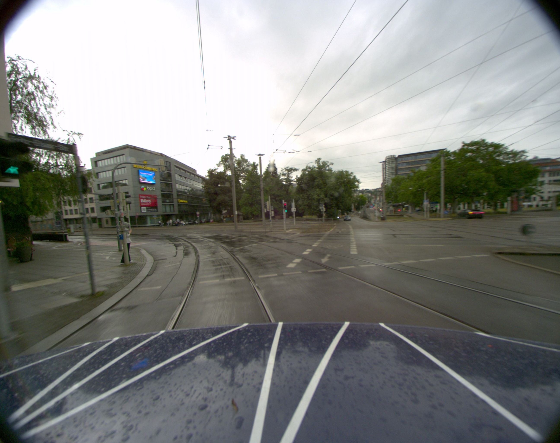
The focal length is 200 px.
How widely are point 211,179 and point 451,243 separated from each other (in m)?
49.5

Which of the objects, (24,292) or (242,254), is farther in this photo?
(242,254)

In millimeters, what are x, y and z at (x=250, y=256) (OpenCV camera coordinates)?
(-1382, 1498, 8897)

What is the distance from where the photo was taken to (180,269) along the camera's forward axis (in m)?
7.40

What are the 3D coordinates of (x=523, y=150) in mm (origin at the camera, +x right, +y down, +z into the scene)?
(44049, -13189, 35734)

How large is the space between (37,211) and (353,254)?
2561 centimetres

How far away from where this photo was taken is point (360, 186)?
59.4m

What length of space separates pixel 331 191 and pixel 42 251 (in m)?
41.3

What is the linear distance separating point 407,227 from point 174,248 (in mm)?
21572

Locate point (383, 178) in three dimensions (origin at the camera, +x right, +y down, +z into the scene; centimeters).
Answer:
(1995, -881, 3819)

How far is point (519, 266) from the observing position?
18.0 feet

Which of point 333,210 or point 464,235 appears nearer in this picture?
point 464,235

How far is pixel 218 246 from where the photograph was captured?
12.6 meters

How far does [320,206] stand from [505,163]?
1298 inches

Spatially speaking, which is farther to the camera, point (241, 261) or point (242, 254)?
point (242, 254)

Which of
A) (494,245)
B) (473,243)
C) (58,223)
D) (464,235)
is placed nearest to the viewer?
(494,245)

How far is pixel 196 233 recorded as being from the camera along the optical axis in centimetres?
2364

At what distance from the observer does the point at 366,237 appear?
14208 mm

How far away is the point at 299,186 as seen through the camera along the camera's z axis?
4798 cm

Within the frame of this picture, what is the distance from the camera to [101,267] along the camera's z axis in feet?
26.5

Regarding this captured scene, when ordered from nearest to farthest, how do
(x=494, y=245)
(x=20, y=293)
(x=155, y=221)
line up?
(x=20, y=293) → (x=494, y=245) → (x=155, y=221)

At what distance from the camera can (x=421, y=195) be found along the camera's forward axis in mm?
50775

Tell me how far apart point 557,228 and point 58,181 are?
45.6 metres
